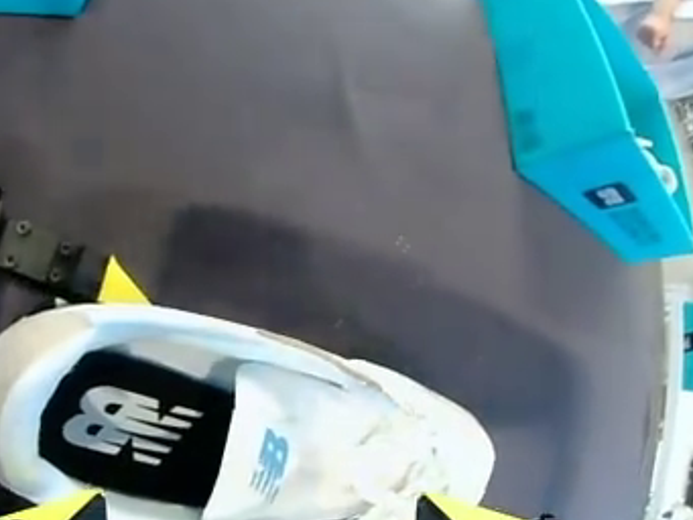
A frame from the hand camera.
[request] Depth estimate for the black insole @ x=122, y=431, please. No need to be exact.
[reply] about 15 centimeters
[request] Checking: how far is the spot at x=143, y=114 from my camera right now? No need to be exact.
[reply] about 22 centimeters
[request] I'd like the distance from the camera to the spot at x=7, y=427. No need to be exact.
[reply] about 7 centimeters
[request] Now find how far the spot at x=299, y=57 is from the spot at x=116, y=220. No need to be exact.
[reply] about 18 centimeters
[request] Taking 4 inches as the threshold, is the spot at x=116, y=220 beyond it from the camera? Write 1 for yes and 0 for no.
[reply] 1
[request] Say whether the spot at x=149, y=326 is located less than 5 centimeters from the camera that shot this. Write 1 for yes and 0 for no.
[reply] 0
